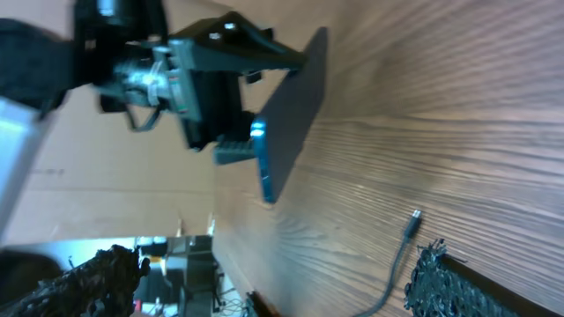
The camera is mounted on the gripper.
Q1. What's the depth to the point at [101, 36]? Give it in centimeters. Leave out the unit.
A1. 25

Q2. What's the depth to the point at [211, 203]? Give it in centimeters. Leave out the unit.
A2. 98

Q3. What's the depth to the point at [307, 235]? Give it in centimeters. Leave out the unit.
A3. 44

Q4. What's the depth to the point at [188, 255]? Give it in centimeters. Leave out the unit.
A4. 341

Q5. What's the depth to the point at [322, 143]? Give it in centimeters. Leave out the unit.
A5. 41

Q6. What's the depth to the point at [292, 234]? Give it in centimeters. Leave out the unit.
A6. 48

